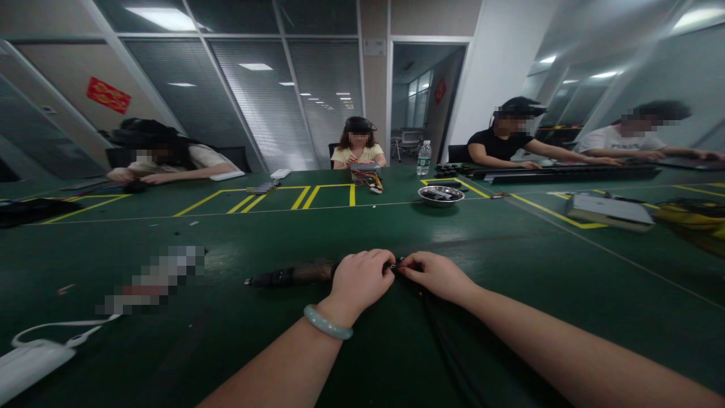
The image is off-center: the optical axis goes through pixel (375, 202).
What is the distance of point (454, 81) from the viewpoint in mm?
2240

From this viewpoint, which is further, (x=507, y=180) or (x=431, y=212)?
(x=507, y=180)

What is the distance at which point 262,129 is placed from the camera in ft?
8.78

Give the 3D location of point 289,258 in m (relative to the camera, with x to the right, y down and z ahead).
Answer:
(-0.199, 0.174, 0.407)

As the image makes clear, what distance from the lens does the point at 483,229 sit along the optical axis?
0.50 metres

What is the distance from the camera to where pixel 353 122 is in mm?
1158

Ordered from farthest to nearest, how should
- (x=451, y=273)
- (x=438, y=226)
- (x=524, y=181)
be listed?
(x=524, y=181) > (x=438, y=226) > (x=451, y=273)

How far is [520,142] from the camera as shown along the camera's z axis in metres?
1.24

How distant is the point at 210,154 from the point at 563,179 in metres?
1.93

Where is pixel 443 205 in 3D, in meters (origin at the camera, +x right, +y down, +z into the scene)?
(0.250, 0.014, 0.643)

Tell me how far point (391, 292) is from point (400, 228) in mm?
234

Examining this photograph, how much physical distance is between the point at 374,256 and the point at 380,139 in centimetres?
256.5

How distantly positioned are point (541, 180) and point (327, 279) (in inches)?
41.26

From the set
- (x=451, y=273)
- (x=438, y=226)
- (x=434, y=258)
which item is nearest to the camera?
(x=451, y=273)

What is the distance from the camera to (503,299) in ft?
0.80

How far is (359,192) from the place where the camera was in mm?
762

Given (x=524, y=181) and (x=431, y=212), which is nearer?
(x=431, y=212)

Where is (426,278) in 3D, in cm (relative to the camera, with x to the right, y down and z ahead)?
(8.7, 17.2, 29.8)

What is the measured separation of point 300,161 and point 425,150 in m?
2.70

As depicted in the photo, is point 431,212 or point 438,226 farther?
point 431,212

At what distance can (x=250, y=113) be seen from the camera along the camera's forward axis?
246.3 cm

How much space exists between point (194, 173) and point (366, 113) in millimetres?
2149

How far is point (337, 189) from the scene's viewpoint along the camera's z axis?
0.82 m
